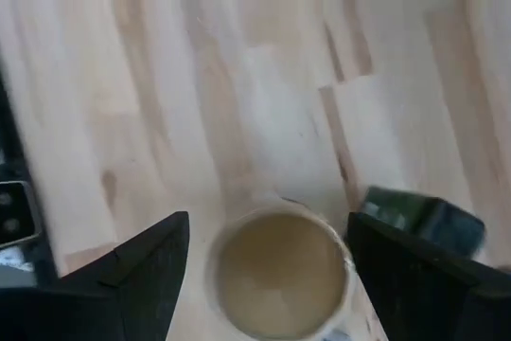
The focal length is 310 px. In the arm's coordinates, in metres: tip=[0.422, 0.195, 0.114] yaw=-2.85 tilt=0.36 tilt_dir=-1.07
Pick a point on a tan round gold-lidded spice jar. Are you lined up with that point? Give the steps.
Tan round gold-lidded spice jar: at (278, 270)
Going straight down, the gripper lands at: (269, 218)
Offset right in the picture ≈ 0.004 m
Offset up in the picture ≈ -0.021 m
Picture right, in the arm's axes = (cos(yaw), sin(yaw)) = (cos(-2.85), sin(-2.85)) = (-0.958, -0.287)
Picture up, in the arm's axes = (-sin(yaw), cos(yaw)) = (0.287, -0.958)
Move = offset right × picture right + offset up × picture up = 0.004 × (-0.958, -0.287) + (-0.021) × (0.287, -0.958) = (-0.010, 0.019) m
New position = tip + move = (0.422, 0.195) + (-0.010, 0.019) = (0.412, 0.214) m
Length of the move = √((-0.010)² + 0.019²) = 0.021 m
Lined up (within 0.02 m)? 0.021 ≥ 0.02, so no
